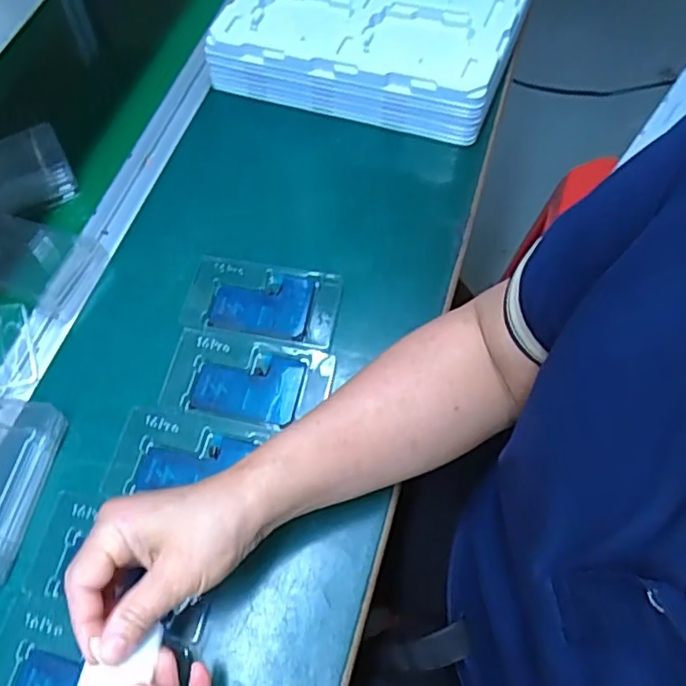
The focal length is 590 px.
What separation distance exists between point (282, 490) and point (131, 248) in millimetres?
297

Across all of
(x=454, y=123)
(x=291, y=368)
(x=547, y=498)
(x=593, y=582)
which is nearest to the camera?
(x=593, y=582)

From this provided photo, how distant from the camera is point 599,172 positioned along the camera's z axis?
0.933 meters

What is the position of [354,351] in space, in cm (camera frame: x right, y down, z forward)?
(0.6, 0.8, 48.1)

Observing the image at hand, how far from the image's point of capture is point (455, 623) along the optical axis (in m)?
0.453

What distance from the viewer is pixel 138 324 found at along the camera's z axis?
48.5 centimetres

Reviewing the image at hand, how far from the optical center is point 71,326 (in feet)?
1.597

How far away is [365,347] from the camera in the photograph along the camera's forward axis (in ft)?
1.592

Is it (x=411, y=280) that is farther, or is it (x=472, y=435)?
(x=411, y=280)

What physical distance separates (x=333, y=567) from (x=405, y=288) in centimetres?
23.7

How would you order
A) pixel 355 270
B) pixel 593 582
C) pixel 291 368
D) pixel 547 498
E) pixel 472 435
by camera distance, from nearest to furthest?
pixel 593 582, pixel 547 498, pixel 472 435, pixel 291 368, pixel 355 270

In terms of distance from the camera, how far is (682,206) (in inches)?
10.20

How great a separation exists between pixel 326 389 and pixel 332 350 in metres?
0.034

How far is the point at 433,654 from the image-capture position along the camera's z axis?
450mm

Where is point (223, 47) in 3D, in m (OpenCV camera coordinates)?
(-0.124, -0.295, 0.593)

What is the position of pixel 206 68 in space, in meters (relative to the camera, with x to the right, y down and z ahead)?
(-0.146, -0.286, 0.614)

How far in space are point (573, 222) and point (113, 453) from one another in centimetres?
34.1

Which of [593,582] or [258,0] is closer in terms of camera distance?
[593,582]

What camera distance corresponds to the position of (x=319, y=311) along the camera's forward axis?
49.7 centimetres

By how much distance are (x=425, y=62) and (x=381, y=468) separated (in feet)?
1.284

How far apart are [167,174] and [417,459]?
0.376 m

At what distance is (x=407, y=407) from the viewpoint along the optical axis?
37.9 cm

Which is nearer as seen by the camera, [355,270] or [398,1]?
[355,270]
